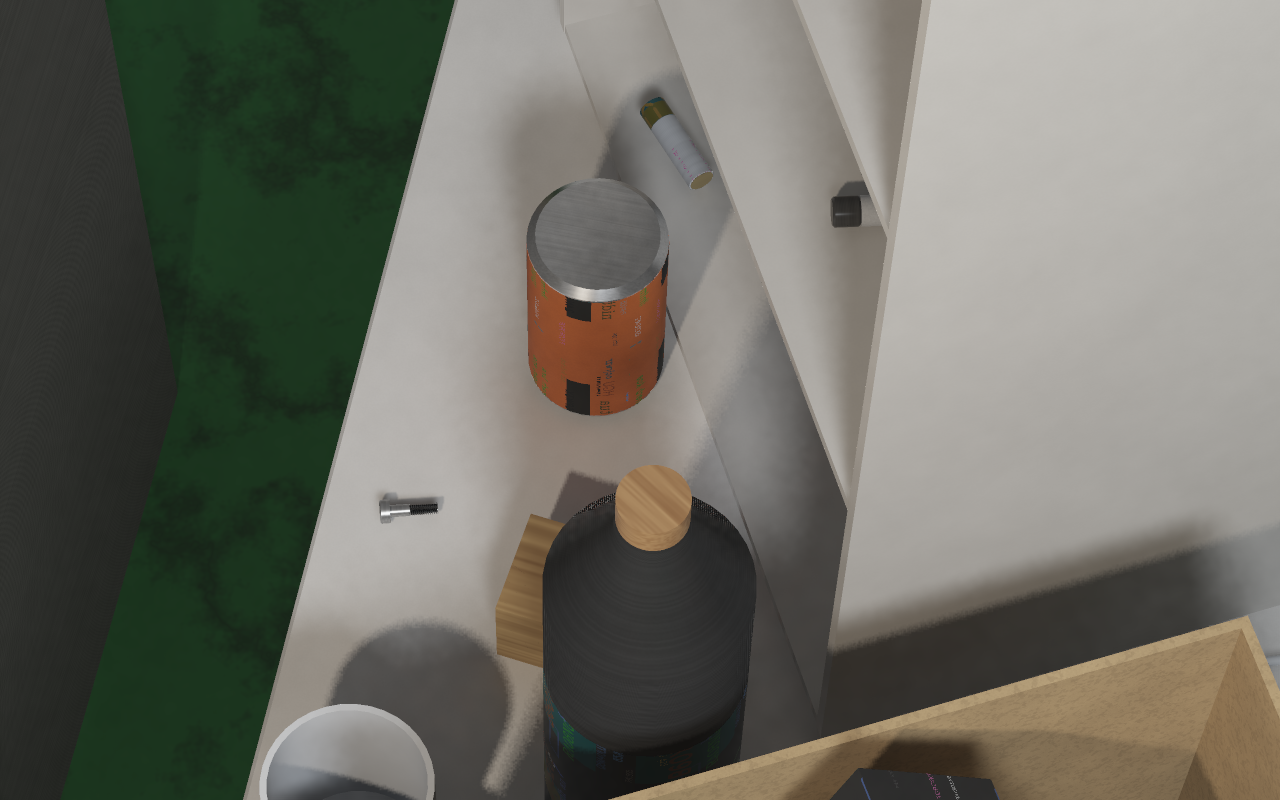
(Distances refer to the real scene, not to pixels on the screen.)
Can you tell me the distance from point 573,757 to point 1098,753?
22.7cm

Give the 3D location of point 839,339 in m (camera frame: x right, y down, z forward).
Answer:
(0.084, -0.026, 1.661)

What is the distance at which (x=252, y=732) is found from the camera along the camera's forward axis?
280.2cm

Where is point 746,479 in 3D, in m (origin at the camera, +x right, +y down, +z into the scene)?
(0.051, 0.038, 1.882)

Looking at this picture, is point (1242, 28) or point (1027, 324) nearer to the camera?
point (1242, 28)

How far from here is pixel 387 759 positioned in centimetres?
176.4

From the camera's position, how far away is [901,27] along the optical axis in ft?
4.811

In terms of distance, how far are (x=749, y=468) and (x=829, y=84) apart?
1.489 feet

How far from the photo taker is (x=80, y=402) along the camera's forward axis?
8.545ft

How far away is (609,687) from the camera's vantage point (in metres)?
1.598

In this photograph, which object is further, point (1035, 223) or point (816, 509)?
point (816, 509)

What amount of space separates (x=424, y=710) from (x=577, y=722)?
0.639 feet

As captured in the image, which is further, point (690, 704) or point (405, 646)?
point (405, 646)

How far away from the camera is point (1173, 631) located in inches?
72.81

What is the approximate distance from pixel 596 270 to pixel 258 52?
1316mm

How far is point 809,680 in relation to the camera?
1.833 metres

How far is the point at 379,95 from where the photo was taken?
120.19 inches

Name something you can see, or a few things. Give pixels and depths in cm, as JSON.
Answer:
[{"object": "battery", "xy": [676, 143], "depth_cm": 195.2}, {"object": "bolt", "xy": [403, 510], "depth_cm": 186.9}]
